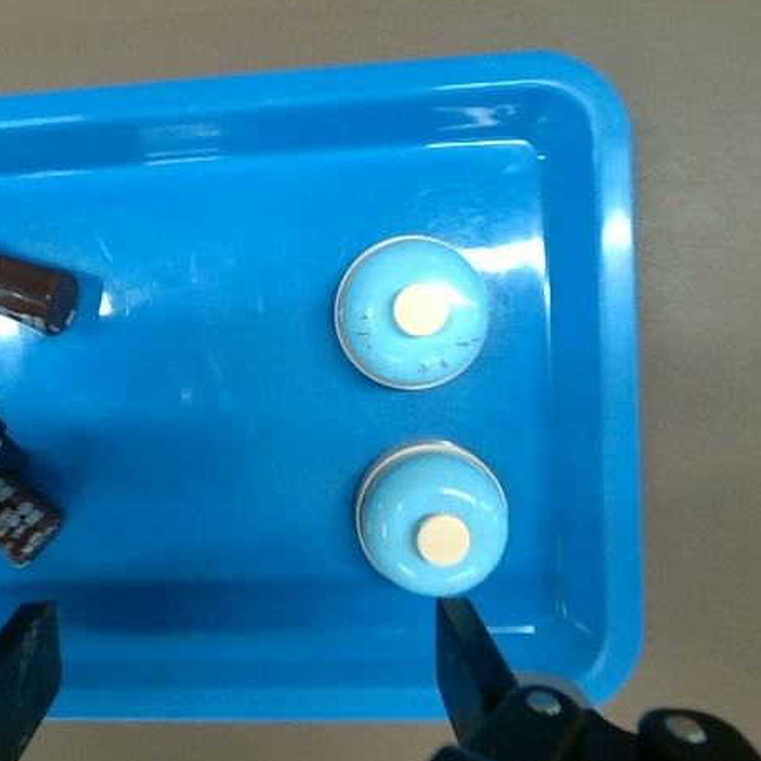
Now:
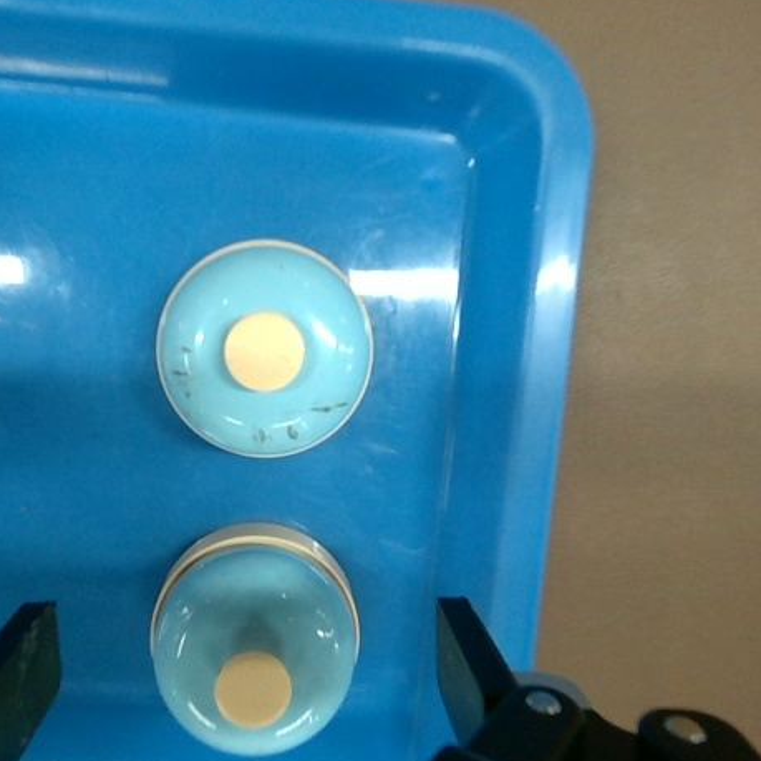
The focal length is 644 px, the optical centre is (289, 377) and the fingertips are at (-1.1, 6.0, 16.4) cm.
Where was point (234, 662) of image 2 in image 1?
[428, 522]
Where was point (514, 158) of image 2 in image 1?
[572, 150]
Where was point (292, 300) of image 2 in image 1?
[432, 273]
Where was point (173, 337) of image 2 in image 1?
[353, 310]
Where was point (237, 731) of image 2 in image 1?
[435, 573]
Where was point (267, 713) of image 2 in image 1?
[456, 554]
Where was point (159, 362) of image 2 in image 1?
[340, 332]
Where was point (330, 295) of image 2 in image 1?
[456, 266]
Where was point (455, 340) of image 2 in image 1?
[547, 289]
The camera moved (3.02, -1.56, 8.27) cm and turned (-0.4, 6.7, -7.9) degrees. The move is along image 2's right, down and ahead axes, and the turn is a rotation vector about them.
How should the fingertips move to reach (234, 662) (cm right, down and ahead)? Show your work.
Same point in image 1: (428, 522)
Lens distortion: small
With the camera's turn undone = (428, 522) rotated by (0.4, -6.7, 7.9) degrees = (330, 527)
Disparity in y = 527 − 662 = -135 px
Pixels from centre = 527 − 377 = 150 px
Depth = (focal length × move down − pixels from centre × move ahead) ÷ disparity = (644 × (-1.56) − 150 × 8.27) ÷ (-135) = (-1004.64 − 1240.5) ÷ (-135) = -2245.14 ÷ (-135) = 16.6 cm
Right of the camera = (x − centre x) × depth ÷ focal length = (234 − 289) × 16.6 ÷ 644 = -1.4 cm
Down from the camera = (y − centre y) × depth ÷ focal length = (662 − 377) × 16.6 ÷ 644 = 7.3 cm
From the fingertips = (right, down, depth) − fingertips = (-1.4, 7.3, 16.6) − (-1.1, 6.0, 16.4) = (-0.3, 1.3, 0.2) cm
Would closing now pinch that exact spot? maybe
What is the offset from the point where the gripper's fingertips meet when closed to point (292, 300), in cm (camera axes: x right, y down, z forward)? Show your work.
Same point in image 1: (432, 273)
Lens distortion: small
With the camera's turn undone = (432, 273) rotated by (0.4, -6.7, 7.9) degrees = (368, 286)
Disparity in x = 368 − 292 = 76 px
Pixels from centre = 368 − 289 = 79 px
Depth = (focal length × move right − pixels from centre × move ahead) ÷ disparity = (644 × 3.02 − 79 × 8.27) ÷ 76 = (1944.88 − 653.33) ÷ 76 = 1291.55 ÷ 76 = 17.0 cm
Right of the camera = (x − centre x) × depth ÷ focal length = (292 − 289) × 17.0 ÷ 644 = 0.1 cm
Down from the camera = (y − centre y) × depth ÷ focal length = (300 − 377) × 17.0 ÷ 644 = -2.0 cm
From the fingertips = (right, down, depth) − fingertips = (0.1, -2.0, 17.0) − (-1.1, 6.0, 16.4) = (1.2, -8.0, 0.6) cm
Would closing now pinch that exact spot? no
